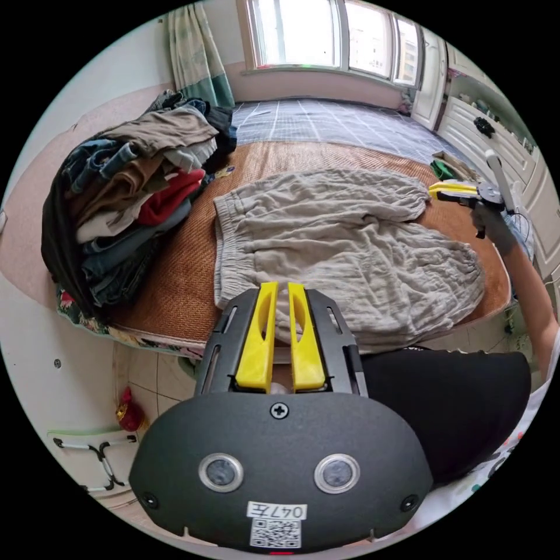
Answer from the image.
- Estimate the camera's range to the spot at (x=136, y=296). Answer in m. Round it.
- 0.57 meters.
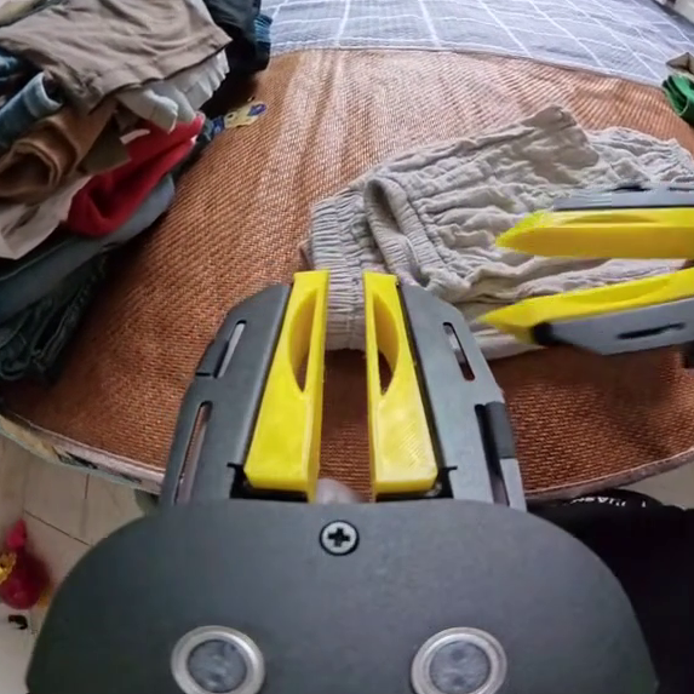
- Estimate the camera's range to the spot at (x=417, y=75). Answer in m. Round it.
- 1.03 meters.
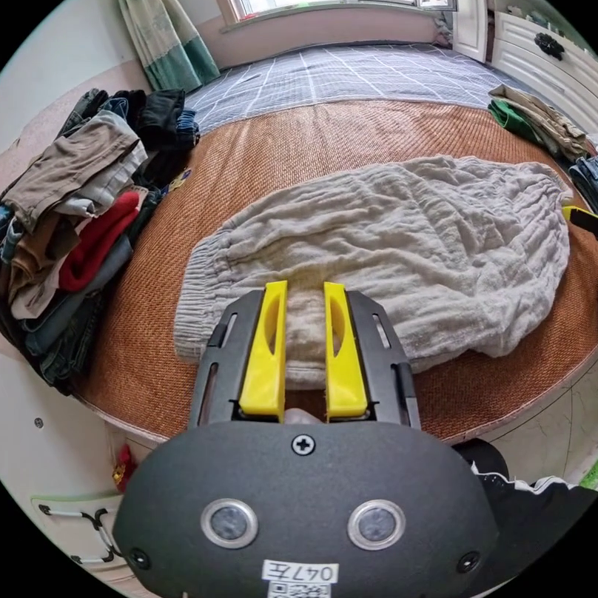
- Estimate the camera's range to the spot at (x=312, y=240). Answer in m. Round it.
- 0.47 meters.
